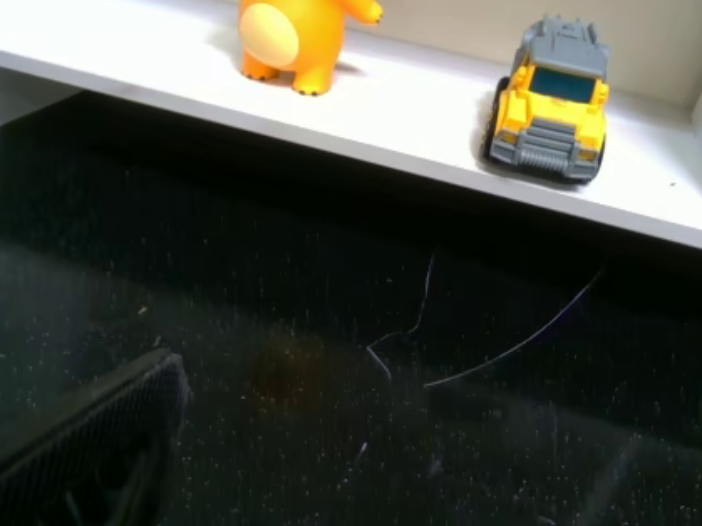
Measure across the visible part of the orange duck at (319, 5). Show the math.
True size ≈ 8.2 cm
Edges: (239, 11), (377, 2)
Apparent size = √((377 - 239)² + (11 - 2)²) = 138 px
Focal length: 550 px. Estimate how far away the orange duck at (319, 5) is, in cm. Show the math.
Distance from the camera = focal length × true size / apparent size = 550 × 8.2 / 138 = 32.7 cm
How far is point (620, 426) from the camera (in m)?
0.284
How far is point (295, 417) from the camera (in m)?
0.260
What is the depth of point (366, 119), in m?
0.328
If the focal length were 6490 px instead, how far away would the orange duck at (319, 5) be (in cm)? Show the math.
Distance from the camera = focal length × true size / apparent size = 6490 × 8.2 / 138 = 385.6 cm
